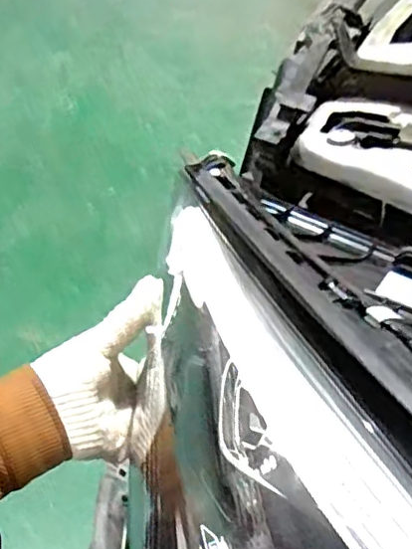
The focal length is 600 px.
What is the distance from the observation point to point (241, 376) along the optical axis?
16.81 inches

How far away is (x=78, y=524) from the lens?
0.952 m

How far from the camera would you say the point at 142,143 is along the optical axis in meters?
1.858

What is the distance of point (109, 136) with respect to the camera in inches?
77.92

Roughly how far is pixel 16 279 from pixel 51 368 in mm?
1069

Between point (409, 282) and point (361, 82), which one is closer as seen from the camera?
point (409, 282)

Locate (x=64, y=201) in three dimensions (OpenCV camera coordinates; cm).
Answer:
(-39.0, -19.4, 168.7)

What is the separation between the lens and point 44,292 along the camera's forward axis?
1437 millimetres

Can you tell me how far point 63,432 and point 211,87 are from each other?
2153 millimetres

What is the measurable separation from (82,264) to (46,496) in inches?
26.74

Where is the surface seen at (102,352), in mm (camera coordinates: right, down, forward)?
(-78, 58, 450)

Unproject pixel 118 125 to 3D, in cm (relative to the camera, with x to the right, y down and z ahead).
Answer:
(-29.3, -46.2, 209.4)

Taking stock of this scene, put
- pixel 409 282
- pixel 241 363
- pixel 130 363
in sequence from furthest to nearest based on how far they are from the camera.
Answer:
pixel 130 363
pixel 241 363
pixel 409 282

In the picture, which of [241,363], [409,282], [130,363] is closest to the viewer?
[409,282]

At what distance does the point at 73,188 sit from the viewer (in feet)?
5.651

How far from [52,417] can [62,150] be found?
1.582 meters

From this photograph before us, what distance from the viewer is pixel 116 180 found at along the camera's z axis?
5.698 feet

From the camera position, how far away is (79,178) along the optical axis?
5.735ft

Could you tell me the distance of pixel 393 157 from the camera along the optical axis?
0.461 m

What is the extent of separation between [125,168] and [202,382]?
1378 millimetres

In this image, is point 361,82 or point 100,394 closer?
point 100,394

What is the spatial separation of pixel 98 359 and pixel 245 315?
114 mm

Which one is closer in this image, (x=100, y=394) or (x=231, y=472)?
(x=231, y=472)
